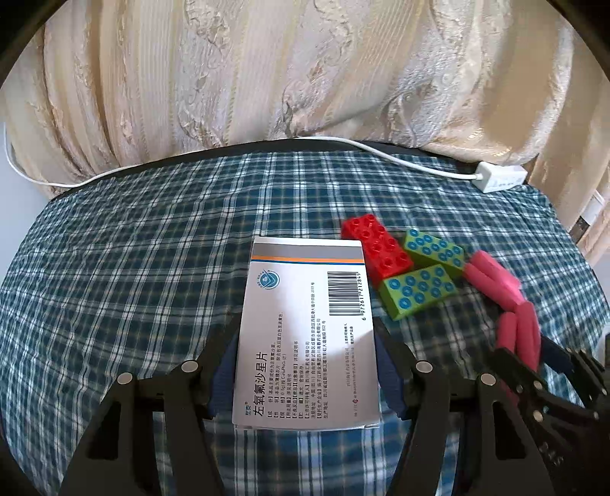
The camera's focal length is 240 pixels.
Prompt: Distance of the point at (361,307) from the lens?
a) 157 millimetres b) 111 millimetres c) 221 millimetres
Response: b) 111 millimetres

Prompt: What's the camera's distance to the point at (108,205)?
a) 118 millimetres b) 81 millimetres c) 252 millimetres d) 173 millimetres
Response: c) 252 millimetres

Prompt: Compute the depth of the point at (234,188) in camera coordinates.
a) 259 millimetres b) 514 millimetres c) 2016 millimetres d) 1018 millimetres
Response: a) 259 millimetres

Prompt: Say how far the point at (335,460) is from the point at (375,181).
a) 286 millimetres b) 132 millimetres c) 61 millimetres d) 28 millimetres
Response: a) 286 millimetres

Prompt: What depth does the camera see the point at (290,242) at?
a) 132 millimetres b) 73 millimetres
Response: a) 132 millimetres

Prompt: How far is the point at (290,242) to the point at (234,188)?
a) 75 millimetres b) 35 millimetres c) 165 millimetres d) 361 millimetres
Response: c) 165 millimetres

